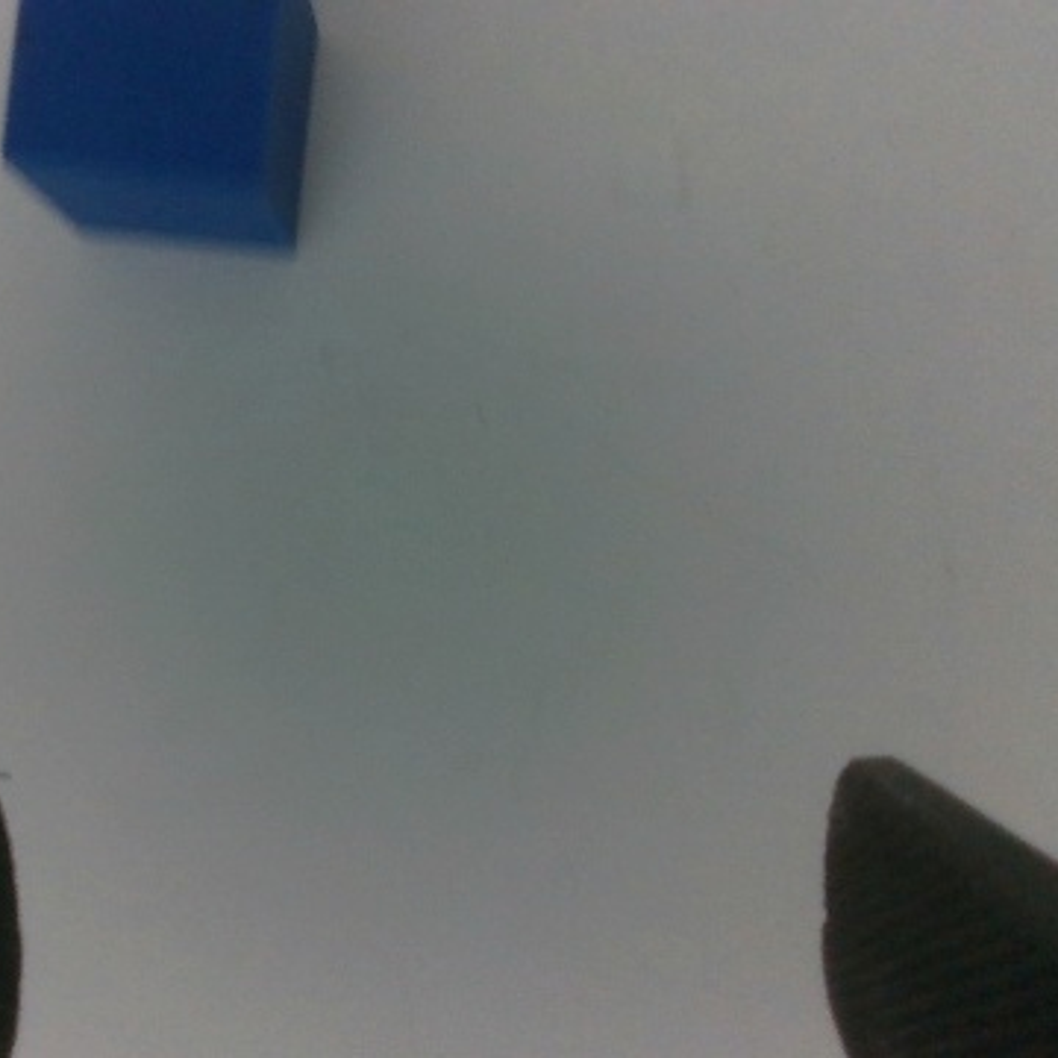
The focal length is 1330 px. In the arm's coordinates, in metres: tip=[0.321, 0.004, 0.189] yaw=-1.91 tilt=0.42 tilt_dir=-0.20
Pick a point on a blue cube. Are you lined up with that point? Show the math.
Blue cube: pixel (157, 119)
Going straight down, the gripper lands at: (458, 689)
Offset right in the image ≈ -0.050 m
Offset up in the image ≈ 0.112 m
Image right, in the arm's axes = (cos(yaw), sin(yaw)) = (cos(-1.91), sin(-1.91)) = (-0.333, -0.943)
Image up, in the arm's axes = (-sin(yaw), cos(yaw)) = (0.943, -0.333)
Move = offset right · image right + offset up · image up = -0.050 · (-0.333, -0.943) + 0.112 · (0.943, -0.333) = (0.122, 0.010) m
Goal = tip + move = (0.321, 0.004) + (0.122, 0.010) = (0.443, 0.014) m
Distance to move = √(0.122² + 0.010²) = 0.122 m
Lined up (within 0.02 m)? 0.122 ≥ 0.02, so no
